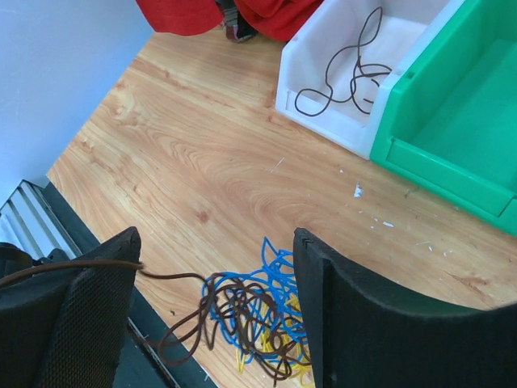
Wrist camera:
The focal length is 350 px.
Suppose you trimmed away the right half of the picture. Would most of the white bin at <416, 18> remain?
no
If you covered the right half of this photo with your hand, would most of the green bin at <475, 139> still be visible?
no
